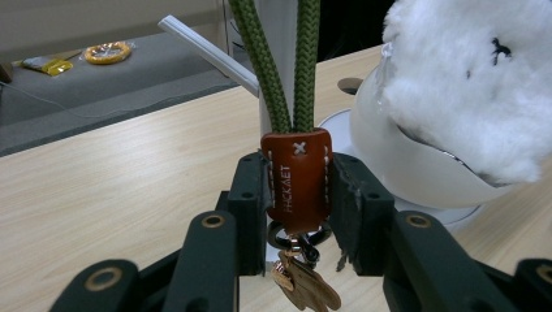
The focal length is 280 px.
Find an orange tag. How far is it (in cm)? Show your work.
Location: (297, 152)
Edge pixels: (295, 133), (304, 231)
Span in the image = sqrt((304 - 295)^2 + (231 - 133)^2) = 98 px
True span ≈ 3.3 cm
Depth = focal length * true span / span in the image = 280 * 3.3 / 98 = 9.4 cm
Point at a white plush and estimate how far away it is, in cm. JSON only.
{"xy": [470, 103], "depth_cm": 17.8}
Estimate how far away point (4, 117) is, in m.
1.394
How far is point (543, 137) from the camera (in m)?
0.182
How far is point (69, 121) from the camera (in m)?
1.393
